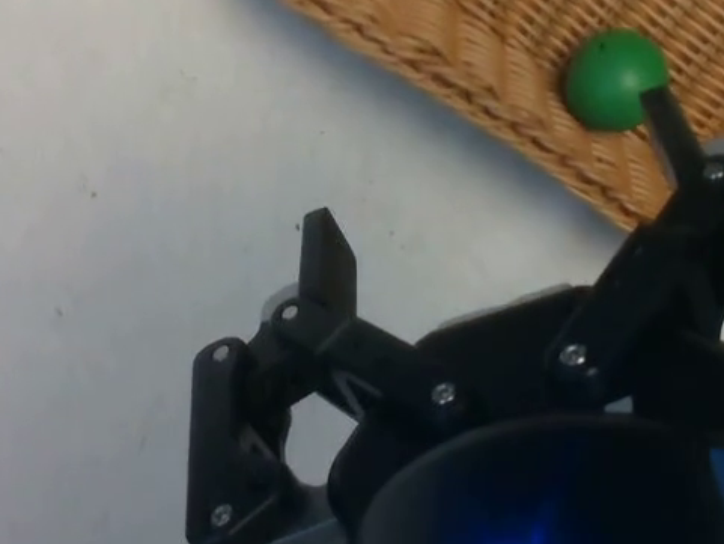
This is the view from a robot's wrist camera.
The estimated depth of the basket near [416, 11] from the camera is 387 millimeters.
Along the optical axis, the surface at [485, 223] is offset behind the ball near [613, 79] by 65 millimeters.
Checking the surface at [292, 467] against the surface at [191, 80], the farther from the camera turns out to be the surface at [292, 467].
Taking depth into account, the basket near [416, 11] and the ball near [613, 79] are 89 millimeters apart.
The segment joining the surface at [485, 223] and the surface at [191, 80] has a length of 157 millimeters.
